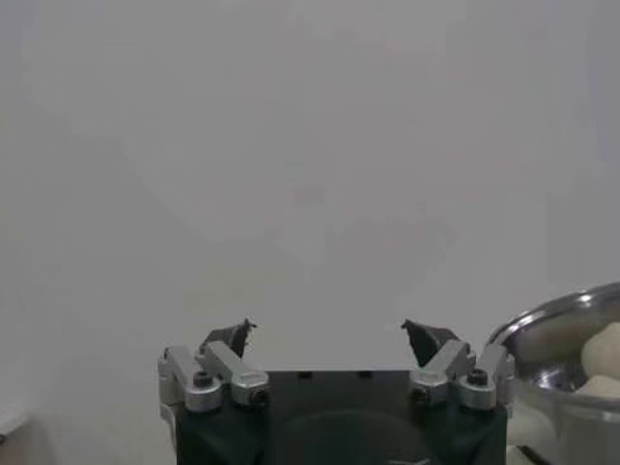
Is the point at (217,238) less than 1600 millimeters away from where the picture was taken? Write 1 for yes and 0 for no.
1

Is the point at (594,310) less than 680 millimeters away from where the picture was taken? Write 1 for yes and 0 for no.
1

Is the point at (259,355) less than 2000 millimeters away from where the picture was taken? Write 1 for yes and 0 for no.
1

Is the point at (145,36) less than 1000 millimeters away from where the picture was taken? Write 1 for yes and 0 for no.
1

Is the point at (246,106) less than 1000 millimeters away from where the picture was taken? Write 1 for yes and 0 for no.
1

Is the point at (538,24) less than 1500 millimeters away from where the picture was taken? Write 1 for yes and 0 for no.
1

